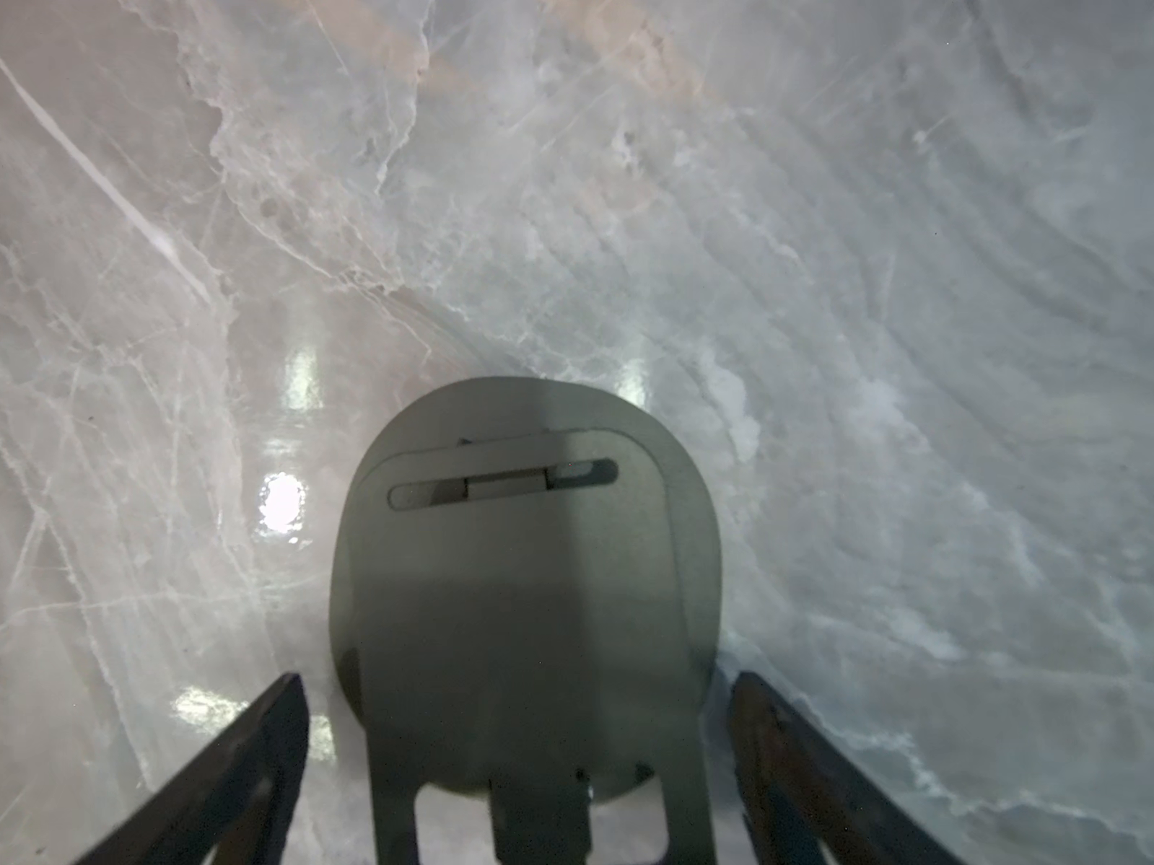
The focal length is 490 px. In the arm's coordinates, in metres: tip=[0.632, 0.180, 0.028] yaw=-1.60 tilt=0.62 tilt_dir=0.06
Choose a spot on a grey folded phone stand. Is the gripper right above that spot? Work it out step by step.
Grey folded phone stand: pixel (517, 561)
Where the gripper would land: (522, 699)
Error right in the picture ≈ -0.001 m
Error up in the picture ≈ 0.025 m
Picture right, in the arm's axes = (cos(yaw), sin(yaw)) = (cos(-1.60), sin(-1.60)) = (-0.029, -1.000)
Picture up, in the arm's axes = (-sin(yaw), cos(yaw)) = (1.000, -0.029)
Move = error right × picture right + error up × picture up = -0.001 × (-0.029, -1.000) + 0.025 × (1.000, -0.029) = (0.025, 0.000) m
New position = tip + move = (0.632, 0.180) + (0.025, 0.000) = (0.657, 0.180) m
Length of the move = √(0.025² + 0.000²) = 0.025 m
Lined up (within 0.02 m)? 0.025 ≥ 0.02, so no
